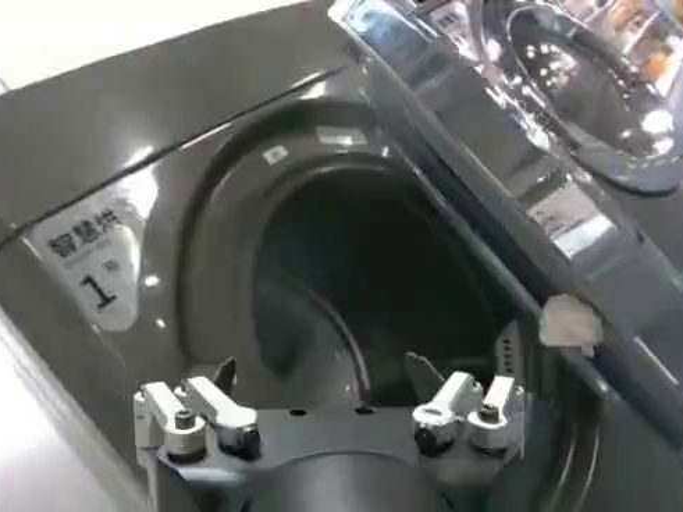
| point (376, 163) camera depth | 58.3 cm |
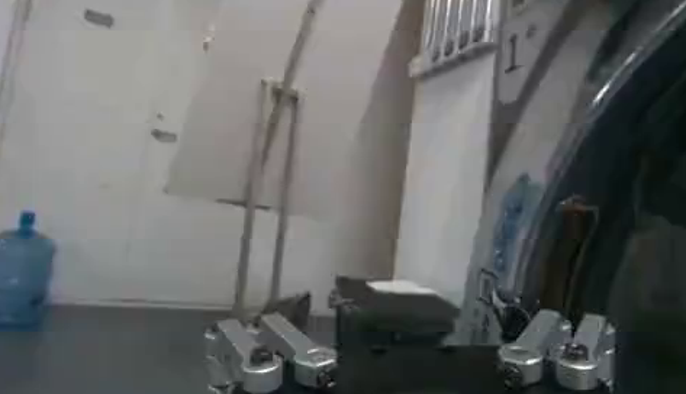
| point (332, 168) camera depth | 149.2 cm |
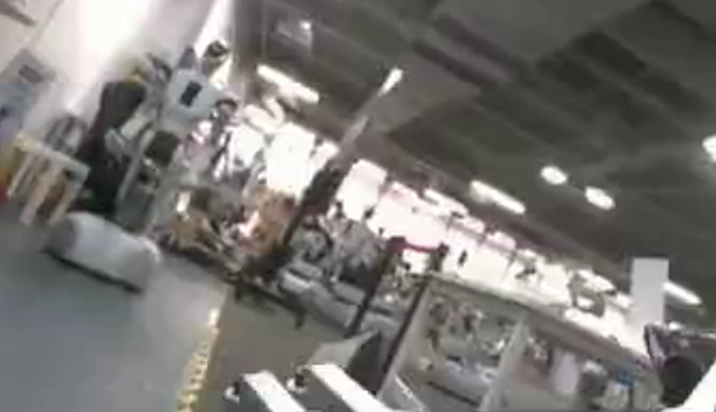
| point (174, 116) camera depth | 489.9 cm |
